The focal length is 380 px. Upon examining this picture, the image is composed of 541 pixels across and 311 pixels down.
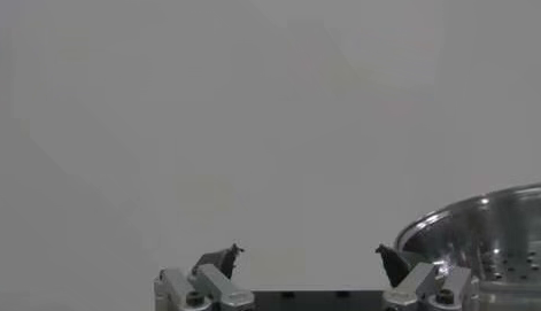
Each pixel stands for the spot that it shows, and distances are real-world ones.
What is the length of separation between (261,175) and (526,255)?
0.386 metres

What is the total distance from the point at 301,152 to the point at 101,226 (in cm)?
34.9

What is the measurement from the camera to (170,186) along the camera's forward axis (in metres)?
0.626

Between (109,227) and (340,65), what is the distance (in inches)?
18.15

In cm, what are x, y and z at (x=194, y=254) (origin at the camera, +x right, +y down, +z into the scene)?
(-12.6, 16.5, 63.3)

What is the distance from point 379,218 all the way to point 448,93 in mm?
241

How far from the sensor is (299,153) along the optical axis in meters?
0.627

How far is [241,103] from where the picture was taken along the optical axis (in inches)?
24.46

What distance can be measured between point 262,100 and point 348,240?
278mm

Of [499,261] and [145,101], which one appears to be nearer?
[499,261]

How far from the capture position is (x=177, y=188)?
0.626 m

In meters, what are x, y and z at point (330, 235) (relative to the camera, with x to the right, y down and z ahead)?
(0.103, 0.137, 0.637)

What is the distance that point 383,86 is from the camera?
0.621 metres

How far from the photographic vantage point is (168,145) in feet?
2.042

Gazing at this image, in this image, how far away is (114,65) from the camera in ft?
2.016

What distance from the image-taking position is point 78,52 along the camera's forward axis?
2.009 ft

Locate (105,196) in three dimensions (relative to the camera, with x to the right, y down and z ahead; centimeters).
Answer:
(-26.7, 6.7, 62.3)

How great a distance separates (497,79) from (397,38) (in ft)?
0.613

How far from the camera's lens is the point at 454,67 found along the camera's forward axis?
2.032ft

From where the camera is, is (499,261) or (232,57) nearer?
(499,261)

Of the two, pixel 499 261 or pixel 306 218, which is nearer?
pixel 499 261
